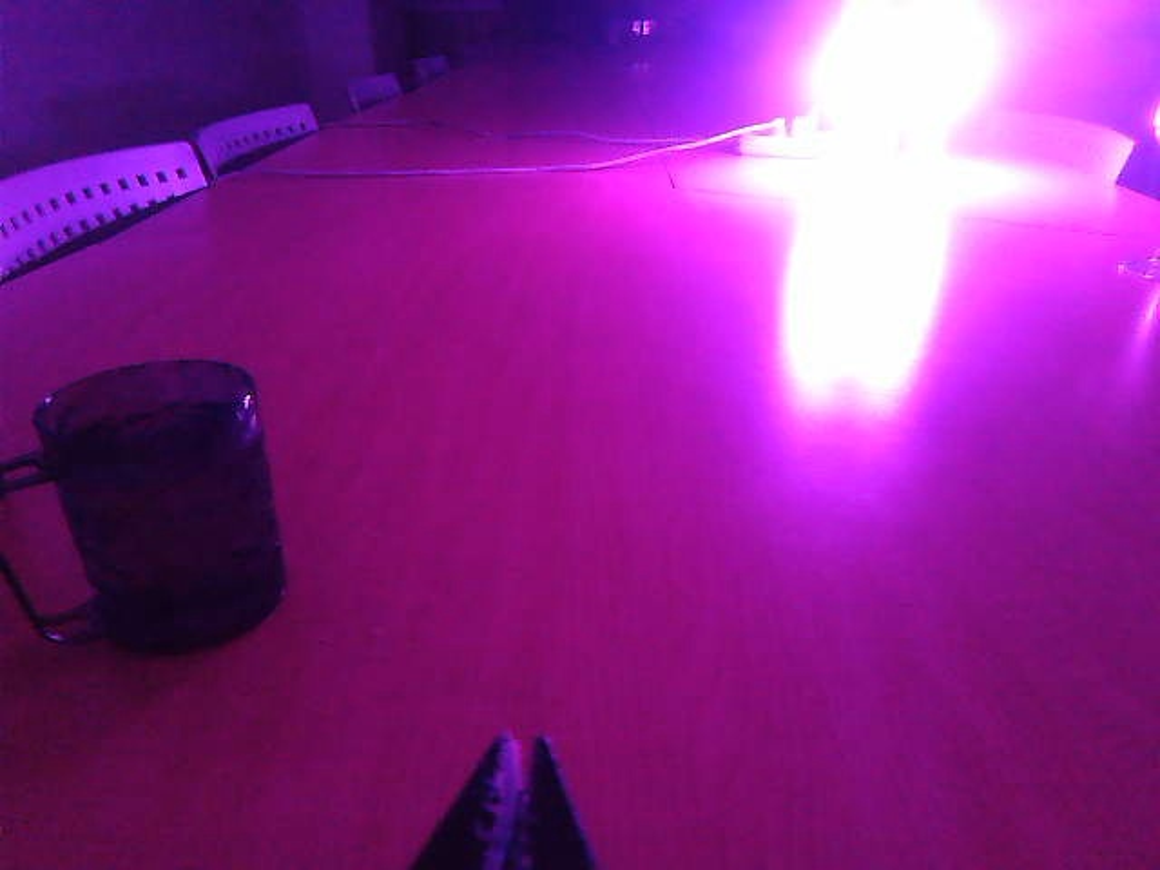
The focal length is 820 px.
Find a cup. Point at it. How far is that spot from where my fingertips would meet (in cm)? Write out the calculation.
Where the fingertips would meet: pixel (513, 753), depth ≈ 9.6 cm
Cup: pixel (151, 454), depth ≈ 29.5 cm
Ahead = object depth - fingertip depth = 29.5 - 9.6 = 19.9 cm
Right of the fingertips ≈ -14.7 cm
Down from the fingertips ≈ -2.9 cm
Total distance = √(ahead² + right² + down²) = √(19.9² + (-14.7)² + (-2.9)²) = 24.9 cm
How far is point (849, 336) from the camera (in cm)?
67.9
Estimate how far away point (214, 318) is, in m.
0.70
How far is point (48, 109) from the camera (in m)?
2.76
